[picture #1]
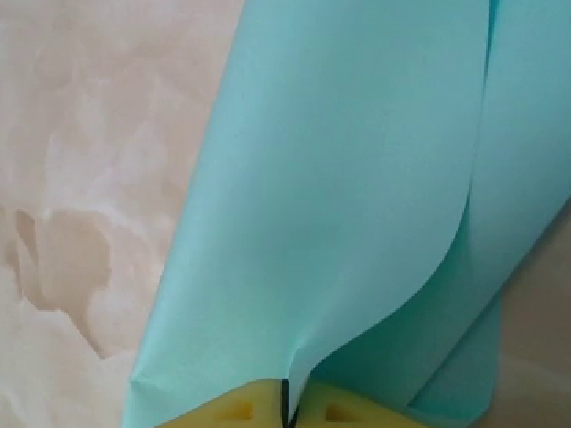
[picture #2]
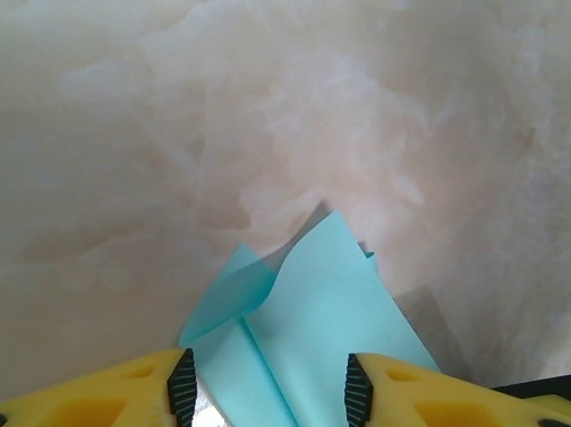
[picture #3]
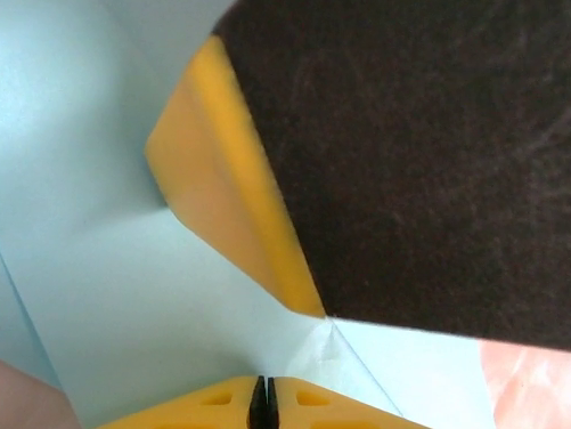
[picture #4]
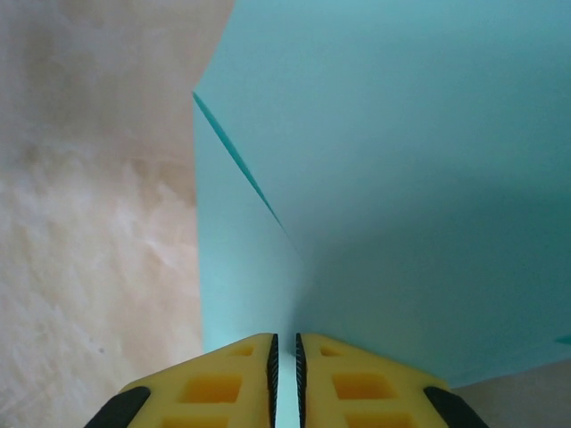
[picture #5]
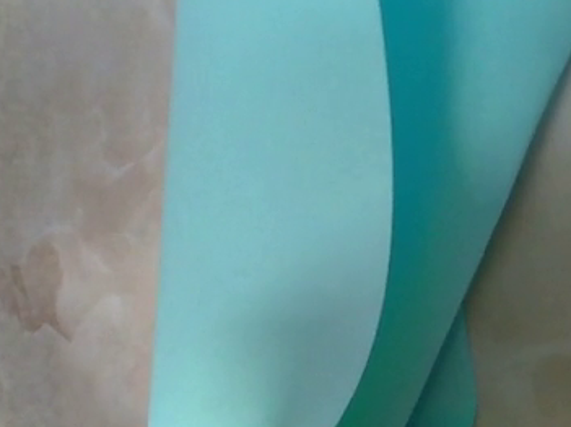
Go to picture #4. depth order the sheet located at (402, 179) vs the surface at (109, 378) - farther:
the surface at (109, 378)
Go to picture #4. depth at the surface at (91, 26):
0.14 m
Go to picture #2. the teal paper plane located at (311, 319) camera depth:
0.12 m
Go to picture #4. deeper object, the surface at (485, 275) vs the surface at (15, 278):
the surface at (15, 278)
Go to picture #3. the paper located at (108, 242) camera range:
0.08 m
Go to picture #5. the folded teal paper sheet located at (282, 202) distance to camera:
0.09 m
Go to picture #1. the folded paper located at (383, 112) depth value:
0.08 m
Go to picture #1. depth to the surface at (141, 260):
0.12 m
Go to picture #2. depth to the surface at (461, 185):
0.17 m
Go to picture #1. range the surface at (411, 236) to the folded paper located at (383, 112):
0.02 m
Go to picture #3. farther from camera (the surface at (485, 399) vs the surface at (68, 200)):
the surface at (485, 399)
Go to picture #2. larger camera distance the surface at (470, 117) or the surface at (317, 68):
the surface at (470, 117)
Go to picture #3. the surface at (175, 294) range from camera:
0.09 m
